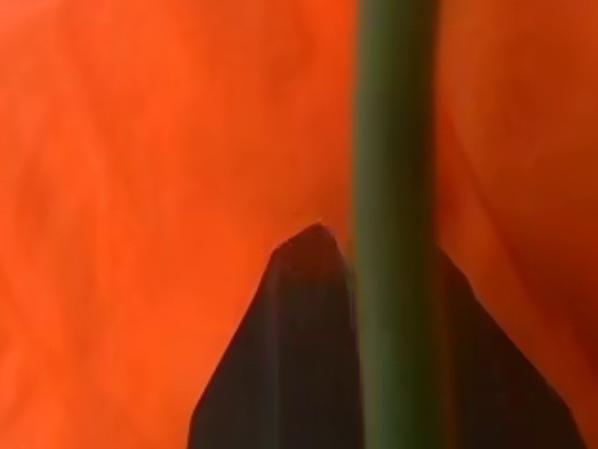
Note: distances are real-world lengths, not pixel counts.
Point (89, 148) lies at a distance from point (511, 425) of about 81 mm.
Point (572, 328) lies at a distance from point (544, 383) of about 30 mm.
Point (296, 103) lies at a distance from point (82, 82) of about 36 mm.
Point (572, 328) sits 102 mm from the camera.
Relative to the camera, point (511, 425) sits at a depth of 67 mm.
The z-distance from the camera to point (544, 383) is 75 mm.
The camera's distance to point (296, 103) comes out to 113 mm.
